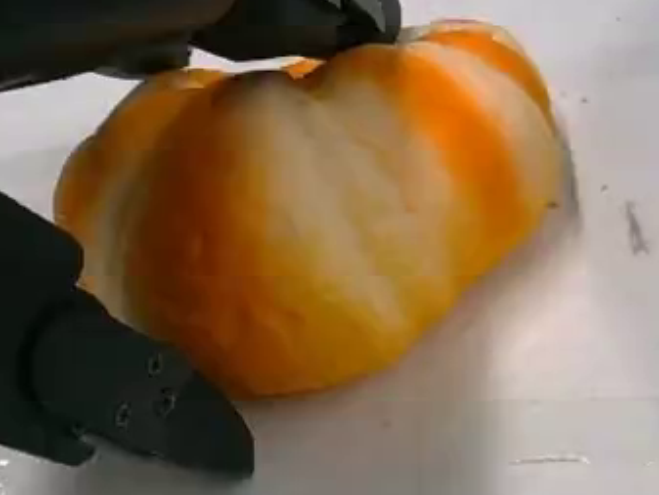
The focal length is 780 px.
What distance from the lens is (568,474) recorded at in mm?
127

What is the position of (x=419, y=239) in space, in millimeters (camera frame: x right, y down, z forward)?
(16, -1, 139)

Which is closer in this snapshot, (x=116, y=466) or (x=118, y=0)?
(x=118, y=0)

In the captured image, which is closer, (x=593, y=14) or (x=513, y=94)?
(x=513, y=94)

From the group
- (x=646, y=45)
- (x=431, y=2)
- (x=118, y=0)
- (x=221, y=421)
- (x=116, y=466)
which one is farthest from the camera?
(x=431, y=2)

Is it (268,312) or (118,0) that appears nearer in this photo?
(118,0)

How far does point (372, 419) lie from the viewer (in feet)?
0.467

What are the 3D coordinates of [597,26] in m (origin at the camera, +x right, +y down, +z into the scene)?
(0.068, -0.057, 0.203)

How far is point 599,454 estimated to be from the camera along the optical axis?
12.8 centimetres

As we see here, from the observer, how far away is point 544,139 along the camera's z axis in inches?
6.12

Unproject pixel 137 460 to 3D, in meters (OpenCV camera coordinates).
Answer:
(-0.038, 0.042, 0.149)

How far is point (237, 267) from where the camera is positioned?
129mm

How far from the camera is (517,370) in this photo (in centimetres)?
14.1

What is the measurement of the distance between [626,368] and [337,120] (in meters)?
0.065

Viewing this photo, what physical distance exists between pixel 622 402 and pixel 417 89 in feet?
0.209

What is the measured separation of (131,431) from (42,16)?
6.1cm

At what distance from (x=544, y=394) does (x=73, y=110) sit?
180 mm

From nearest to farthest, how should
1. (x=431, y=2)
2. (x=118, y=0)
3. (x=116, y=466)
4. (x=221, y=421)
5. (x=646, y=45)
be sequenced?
(x=118, y=0), (x=221, y=421), (x=116, y=466), (x=646, y=45), (x=431, y=2)

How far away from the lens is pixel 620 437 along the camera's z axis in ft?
0.422

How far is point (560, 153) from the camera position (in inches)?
6.89

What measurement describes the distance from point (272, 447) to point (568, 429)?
51mm

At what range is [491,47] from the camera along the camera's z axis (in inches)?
6.14
